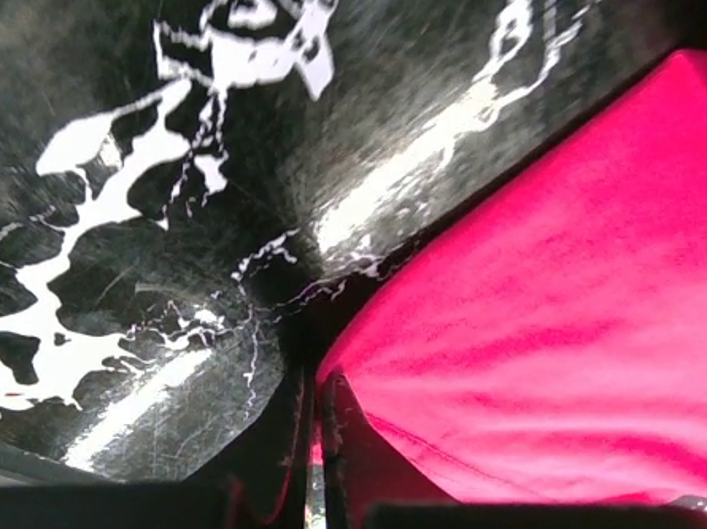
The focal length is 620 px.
Depth to the point at (10, 366), please. Reply in plain English.
Roughly 13.1 cm from the viewpoint.
Depth to the point at (706, 331), please. Reply in plain English.
Roughly 16.8 cm from the viewpoint.
Depth to the point at (164, 345), please. Reply in plain English.
Roughly 13.7 cm from the viewpoint.
Depth to the point at (118, 285), please. Reply in plain English.
Roughly 12.3 cm from the viewpoint.
Depth to the point at (366, 142), please. Reply in plain English.
Roughly 11.5 cm from the viewpoint.
